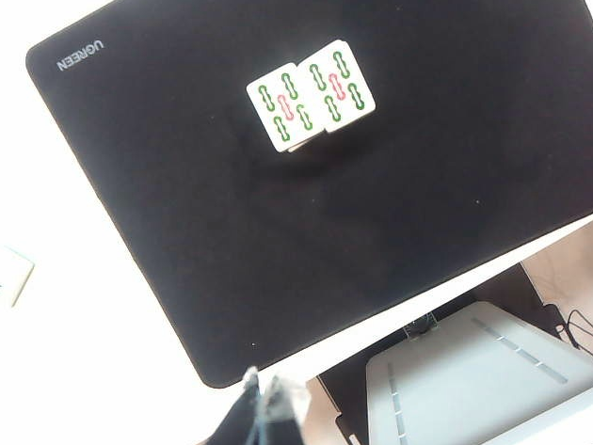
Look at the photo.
The spot at column 38, row 224 and the spot at column 299, row 92: which one is nearer to the camera?
the spot at column 299, row 92
Tell me how far into the scene the spot at column 494, row 58 sits, measured from the camera.
0.292 m
How far do you reckon the spot at column 527, row 50 is from the spot at column 299, row 92?
0.161 m
The spot at column 131, row 180 — depth?
0.319 m
Let me know the depth of the spot at column 58, row 76.
0.314 m
